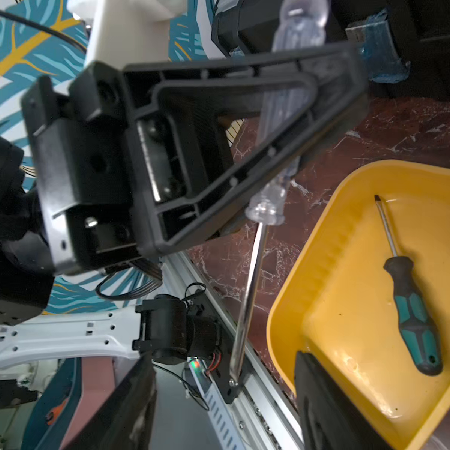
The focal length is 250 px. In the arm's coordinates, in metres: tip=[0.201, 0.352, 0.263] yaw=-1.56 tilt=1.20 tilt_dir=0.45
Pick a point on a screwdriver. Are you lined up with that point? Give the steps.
Screwdriver: at (418, 330)
Where the gripper would land, going straight down: (417, 378)
Error right in the image ≈ 0.019 m
Error up in the image ≈ 0.035 m
Image right, in the arm's axes = (cos(yaw), sin(yaw)) = (cos(-1.56), sin(-1.56)) = (0.011, -1.000)
Image up, in the arm's axes = (-sin(yaw), cos(yaw)) = (1.000, 0.011)
Move = error right · image right + error up · image up = 0.019 · (0.011, -1.000) + 0.035 · (1.000, 0.011) = (0.035, -0.019) m
Goal = tip + move = (0.201, 0.352) + (0.035, -0.019) = (0.236, 0.333) m
Distance to move = √(0.035² + (-0.019)²) = 0.040 m
Lined up (within 0.02 m)? 0.040 ≥ 0.02, so no
